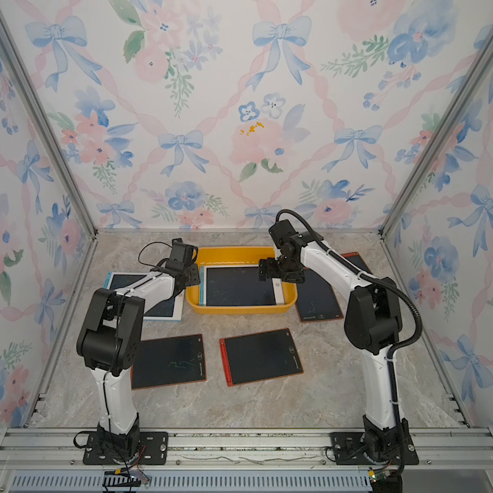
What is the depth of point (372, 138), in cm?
96.9
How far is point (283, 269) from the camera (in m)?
0.860
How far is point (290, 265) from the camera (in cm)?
82.8
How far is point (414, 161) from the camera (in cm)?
102.8
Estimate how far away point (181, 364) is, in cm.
88.9
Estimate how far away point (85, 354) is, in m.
0.530
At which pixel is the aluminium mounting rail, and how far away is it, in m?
(191, 450), 0.769 m
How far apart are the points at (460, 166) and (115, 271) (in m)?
1.141
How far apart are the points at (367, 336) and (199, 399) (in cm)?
47.9
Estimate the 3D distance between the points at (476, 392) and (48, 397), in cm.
116.3
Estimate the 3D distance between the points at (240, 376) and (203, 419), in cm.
15.0
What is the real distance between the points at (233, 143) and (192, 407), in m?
0.795
